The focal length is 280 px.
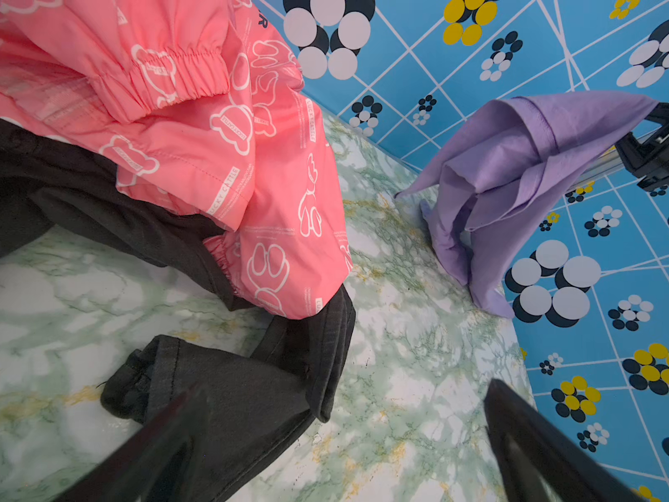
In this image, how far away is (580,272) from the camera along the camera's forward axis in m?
0.704

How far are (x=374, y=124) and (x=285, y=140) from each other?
1.461ft

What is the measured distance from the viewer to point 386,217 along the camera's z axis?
0.552 metres

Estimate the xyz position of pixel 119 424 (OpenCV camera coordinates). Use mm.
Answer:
(-166, 125, 233)

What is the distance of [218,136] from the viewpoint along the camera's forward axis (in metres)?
0.196

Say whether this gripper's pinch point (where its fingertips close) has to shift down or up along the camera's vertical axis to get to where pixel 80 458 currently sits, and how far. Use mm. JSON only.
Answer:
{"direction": "down", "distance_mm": 91}

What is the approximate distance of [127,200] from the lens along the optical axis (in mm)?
216

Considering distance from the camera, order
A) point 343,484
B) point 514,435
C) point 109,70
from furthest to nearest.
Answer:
point 343,484
point 109,70
point 514,435

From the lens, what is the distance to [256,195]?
228 mm

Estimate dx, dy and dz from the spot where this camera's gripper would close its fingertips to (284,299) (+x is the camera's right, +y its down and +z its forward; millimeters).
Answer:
(-45, -7, 148)

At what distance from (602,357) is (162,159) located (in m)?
0.909

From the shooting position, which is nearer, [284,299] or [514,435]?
[514,435]

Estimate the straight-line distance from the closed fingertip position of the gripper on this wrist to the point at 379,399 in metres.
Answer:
0.335

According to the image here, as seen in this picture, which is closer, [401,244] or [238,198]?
[238,198]

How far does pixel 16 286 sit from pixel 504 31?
697 mm

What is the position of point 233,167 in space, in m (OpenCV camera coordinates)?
(-0.074, -0.058, 0.206)

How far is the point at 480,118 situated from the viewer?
0.388 meters

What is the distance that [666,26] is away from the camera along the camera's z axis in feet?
1.437

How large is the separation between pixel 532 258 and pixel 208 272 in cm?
88.1

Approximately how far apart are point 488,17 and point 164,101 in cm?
52.8

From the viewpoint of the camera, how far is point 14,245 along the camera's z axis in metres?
0.213

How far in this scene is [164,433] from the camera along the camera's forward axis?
3.00 inches

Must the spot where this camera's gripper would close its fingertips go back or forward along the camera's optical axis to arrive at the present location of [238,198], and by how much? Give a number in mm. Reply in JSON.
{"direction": "forward", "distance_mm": 112}

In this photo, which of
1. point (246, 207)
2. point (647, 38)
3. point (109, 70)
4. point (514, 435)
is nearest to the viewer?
point (514, 435)

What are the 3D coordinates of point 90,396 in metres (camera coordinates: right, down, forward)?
(-0.185, 0.102, 0.228)

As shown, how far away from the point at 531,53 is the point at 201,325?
677 mm

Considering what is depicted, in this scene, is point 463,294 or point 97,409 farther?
point 463,294
